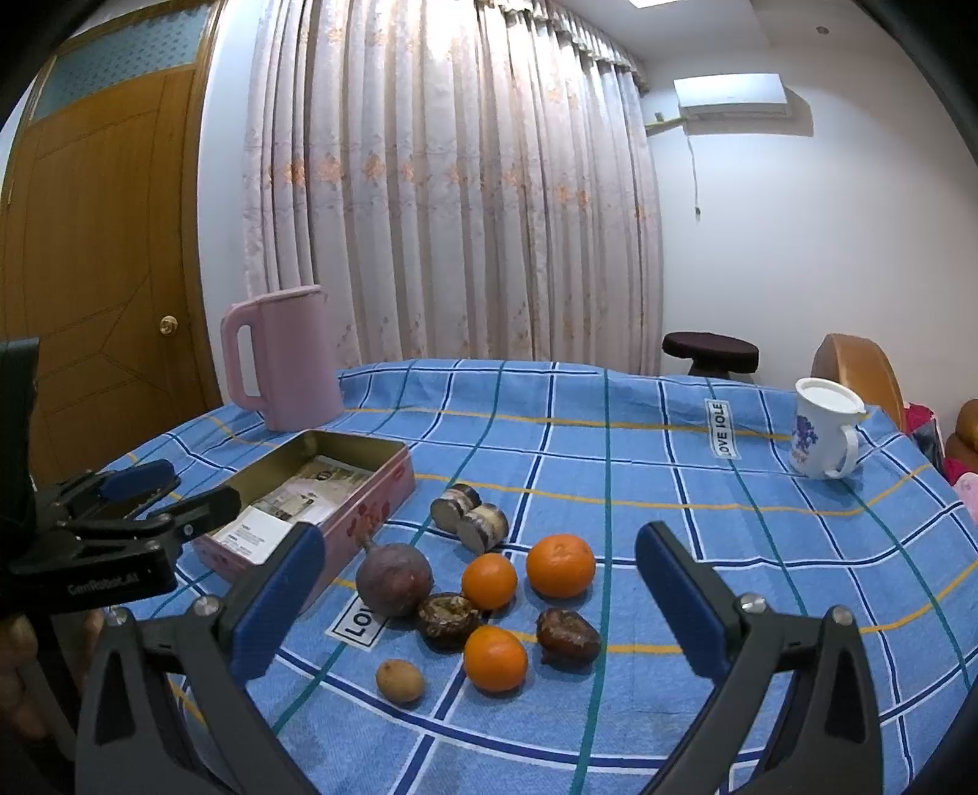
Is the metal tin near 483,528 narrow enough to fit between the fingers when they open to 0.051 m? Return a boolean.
True

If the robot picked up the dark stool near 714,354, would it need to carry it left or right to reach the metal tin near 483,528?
Left

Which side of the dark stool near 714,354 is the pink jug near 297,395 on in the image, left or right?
Left

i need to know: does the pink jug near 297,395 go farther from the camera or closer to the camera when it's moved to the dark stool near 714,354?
Farther

